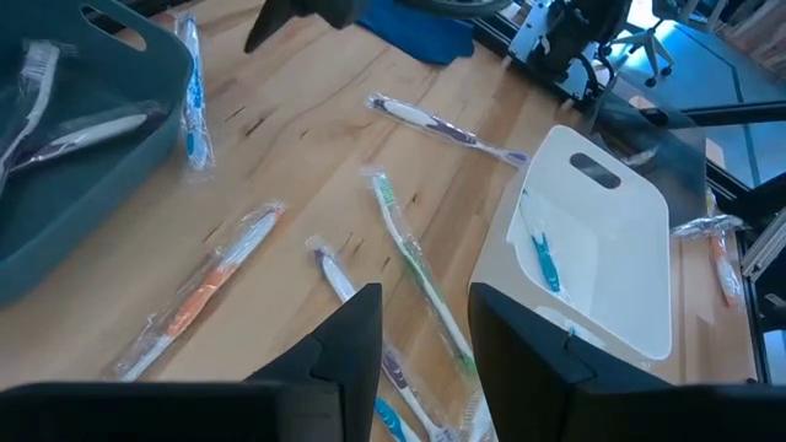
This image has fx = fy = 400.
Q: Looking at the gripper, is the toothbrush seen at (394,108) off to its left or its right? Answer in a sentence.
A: From the hand's current position, the toothbrush seen at (394,108) is to the left.
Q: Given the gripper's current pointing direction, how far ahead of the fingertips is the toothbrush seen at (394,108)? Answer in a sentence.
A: In the pointing direction, the distance still to close between the jaws and the toothbrush seen at (394,108) is 13.5 in.
